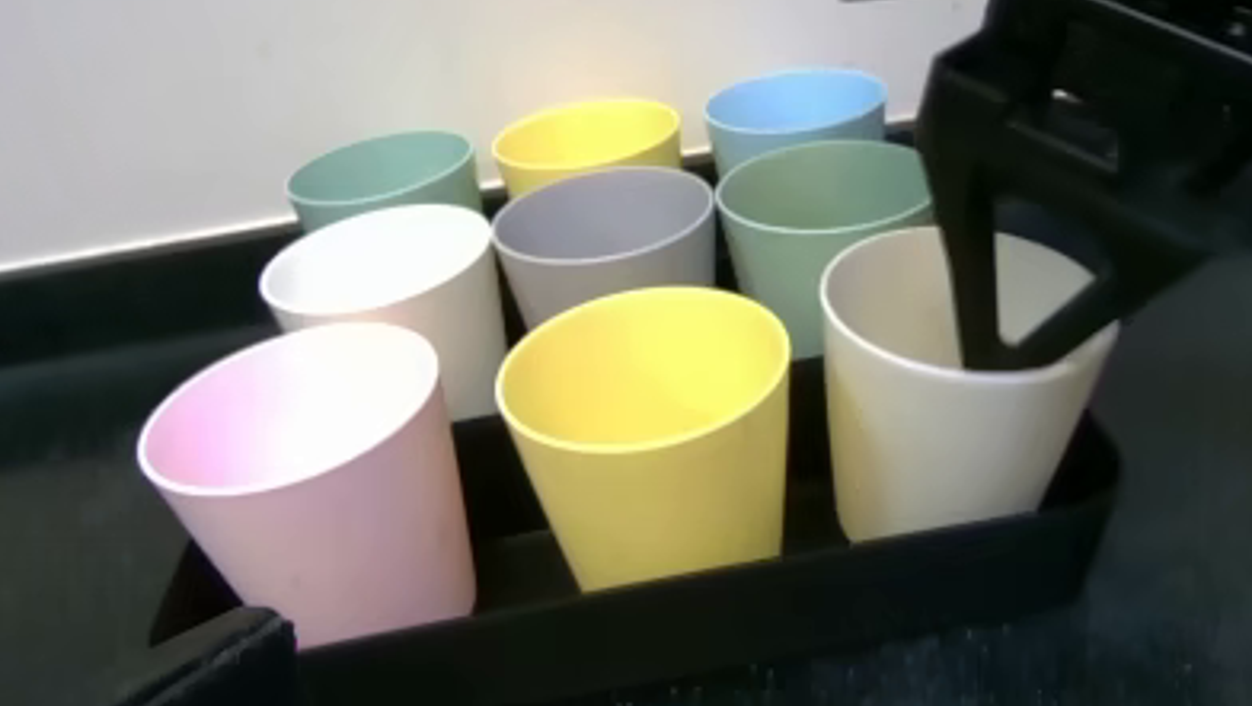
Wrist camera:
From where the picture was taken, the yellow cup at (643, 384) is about 12.5 in away.
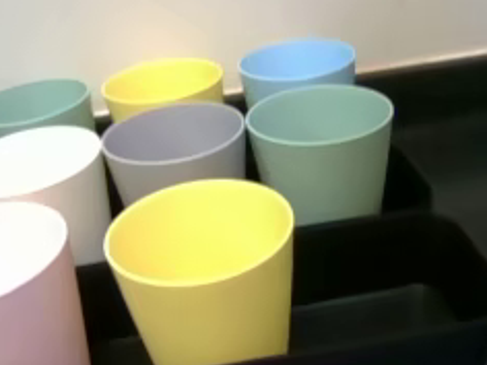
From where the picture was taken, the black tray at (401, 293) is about 14.2 in away.
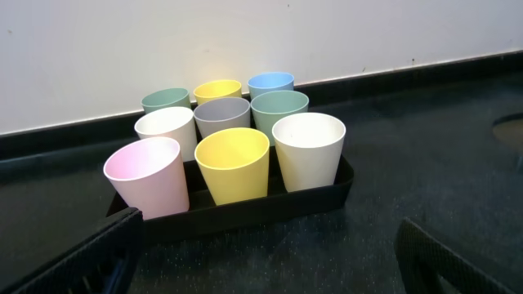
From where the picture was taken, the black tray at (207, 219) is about 10.9 in away.
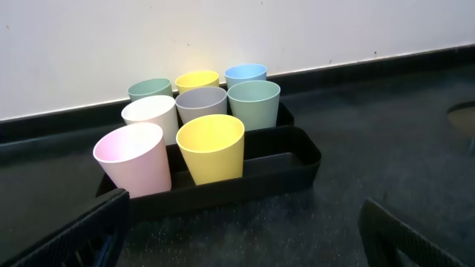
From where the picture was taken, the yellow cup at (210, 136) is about 12.6 in away.
